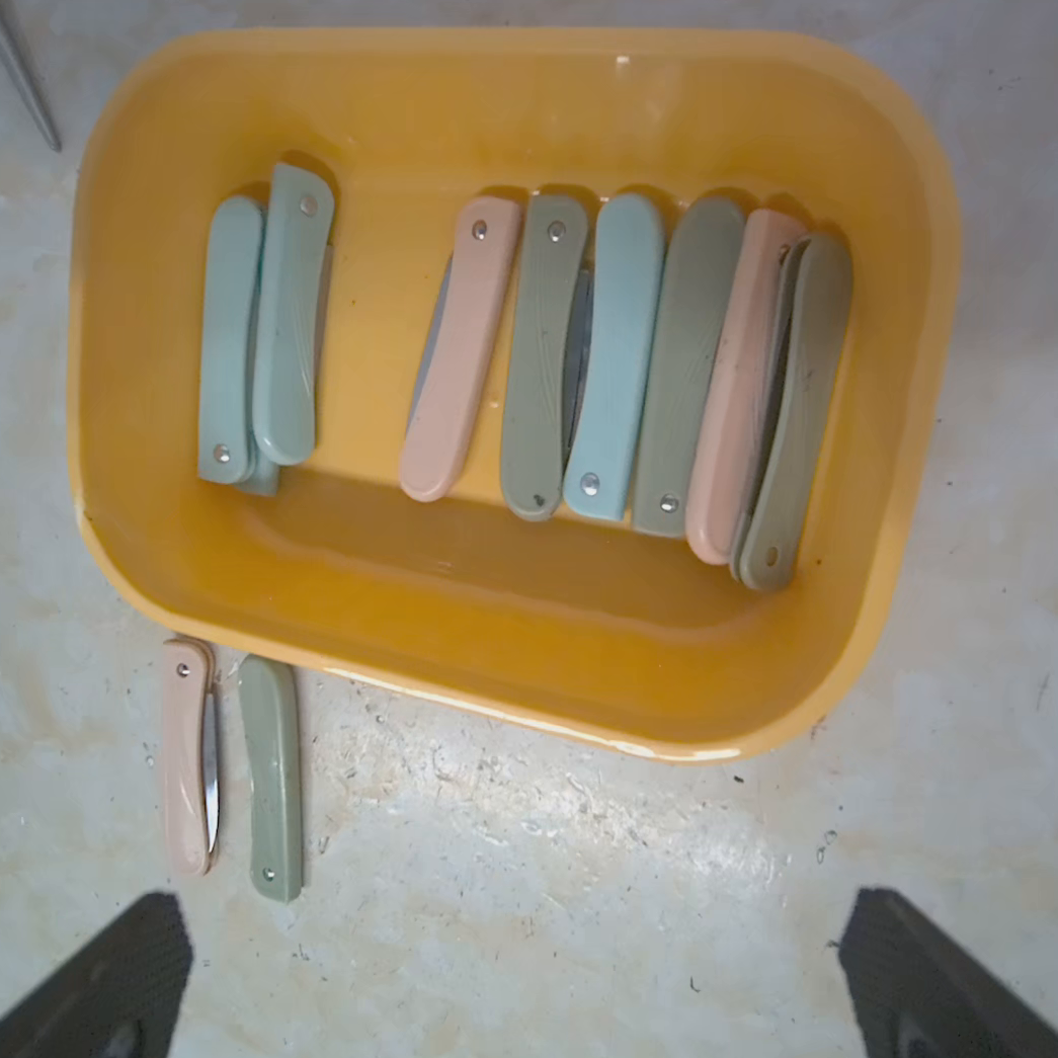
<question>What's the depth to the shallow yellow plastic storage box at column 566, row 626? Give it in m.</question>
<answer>The depth is 0.237 metres.</answer>
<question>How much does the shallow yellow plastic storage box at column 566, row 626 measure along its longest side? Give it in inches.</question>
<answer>It measures roughly 9.5 inches.</answer>
